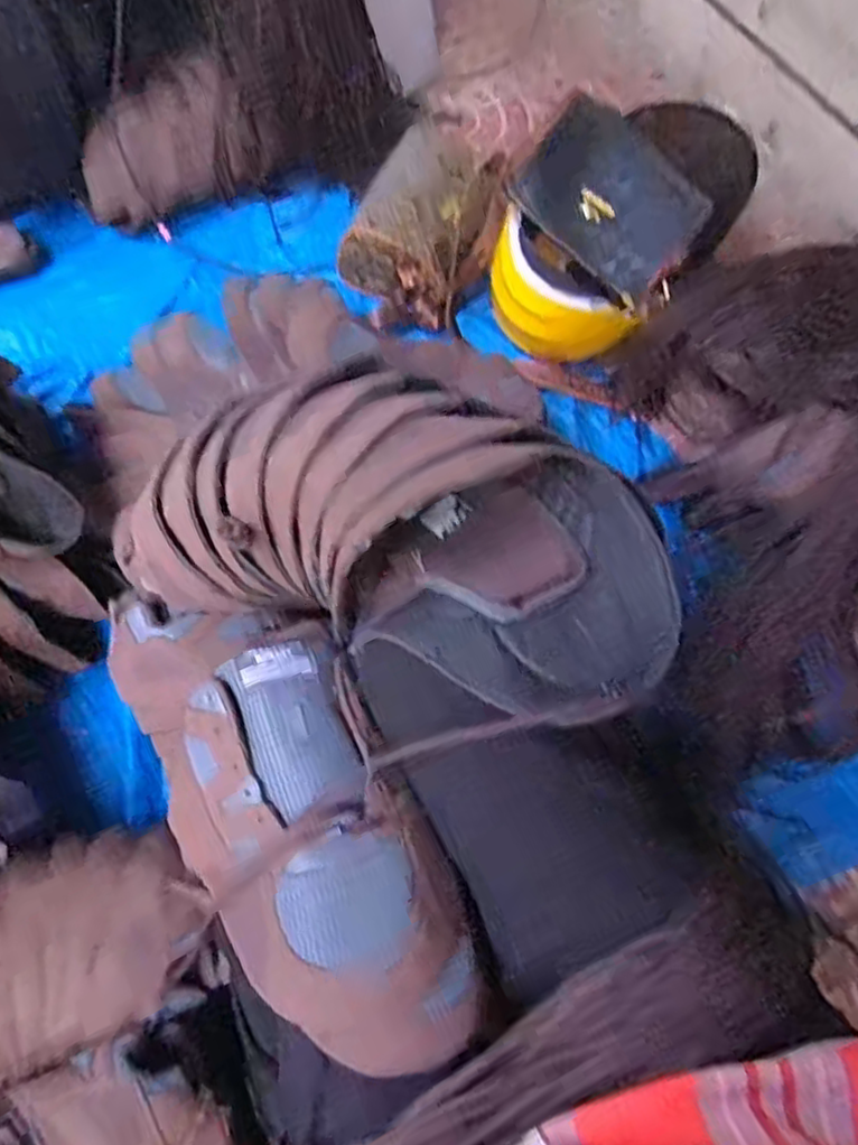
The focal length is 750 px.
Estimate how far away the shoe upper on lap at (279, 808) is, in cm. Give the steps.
Endpoints: (131, 594), (389, 1077)
Real size ≈ 30.2 cm
Apparent size = √((389 - 131)² + (1077 - 594)²) = 548 px
Depth = focal length × real size / apparent size = 750 × 30.2 / 548 = 41.3 cm
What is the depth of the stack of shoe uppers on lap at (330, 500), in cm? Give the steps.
Endpoints: (117, 560), (634, 497)
Real size ≈ 33.2 cm
Apparent size = √((634 - 117)² + (560 - 497)²) = 521 px
Depth = focal length × real size / apparent size = 750 × 33.2 / 521 = 47.8 cm
